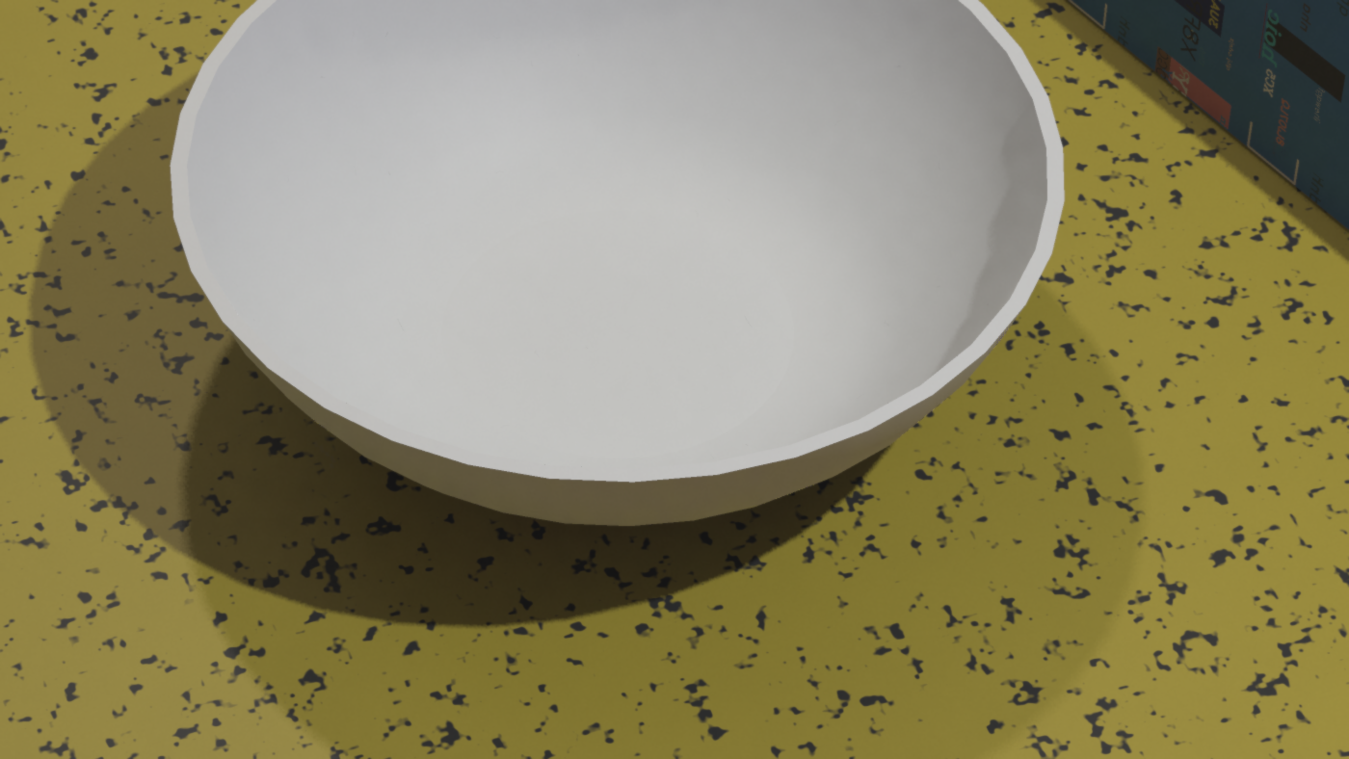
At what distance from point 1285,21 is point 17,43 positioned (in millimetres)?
256

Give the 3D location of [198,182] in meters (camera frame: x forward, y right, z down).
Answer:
(0.766, -0.086, -0.036)

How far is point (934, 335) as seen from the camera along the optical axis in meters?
0.776

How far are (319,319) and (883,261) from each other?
0.108m

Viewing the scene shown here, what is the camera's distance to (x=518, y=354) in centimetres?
79.2

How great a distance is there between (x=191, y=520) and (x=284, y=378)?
5.4 cm

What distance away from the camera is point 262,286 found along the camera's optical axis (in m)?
0.773

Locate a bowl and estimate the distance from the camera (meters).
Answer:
[618, 234], 0.815 meters

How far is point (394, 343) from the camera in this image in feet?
2.598

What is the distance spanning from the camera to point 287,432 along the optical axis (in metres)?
0.783

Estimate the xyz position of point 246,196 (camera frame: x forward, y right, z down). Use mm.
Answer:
(783, -79, -34)

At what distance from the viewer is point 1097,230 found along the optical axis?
0.823 metres

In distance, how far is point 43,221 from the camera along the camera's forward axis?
0.822 meters

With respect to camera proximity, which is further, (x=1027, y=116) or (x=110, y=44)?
(x=110, y=44)

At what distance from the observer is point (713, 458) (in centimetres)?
77.2

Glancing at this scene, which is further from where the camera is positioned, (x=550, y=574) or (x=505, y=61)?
(x=505, y=61)

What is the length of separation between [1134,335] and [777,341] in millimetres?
69
